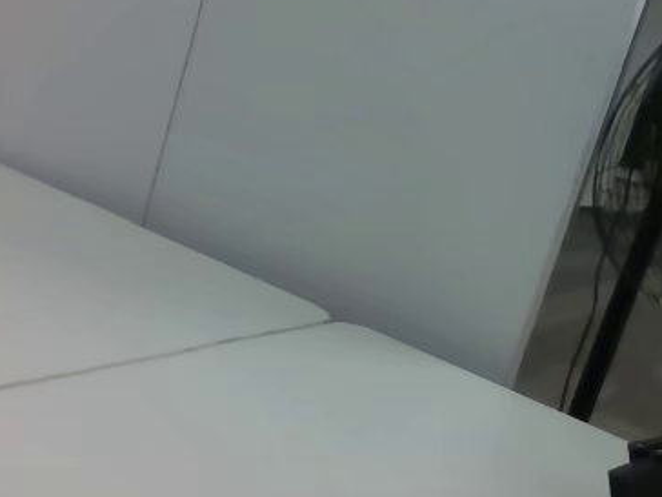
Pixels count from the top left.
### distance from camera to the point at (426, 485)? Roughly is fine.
61 cm

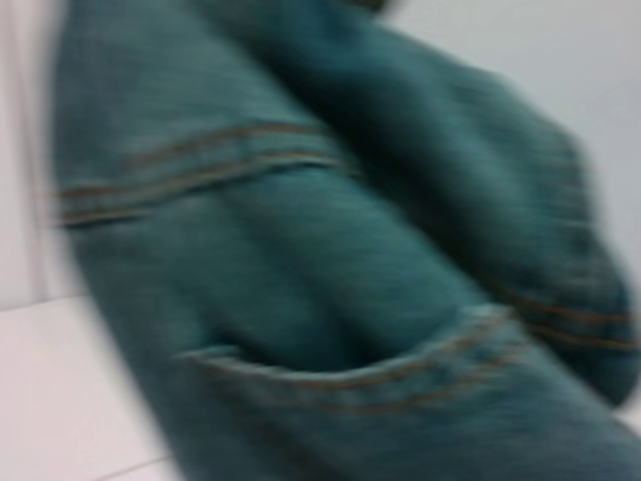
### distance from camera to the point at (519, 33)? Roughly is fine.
76 cm

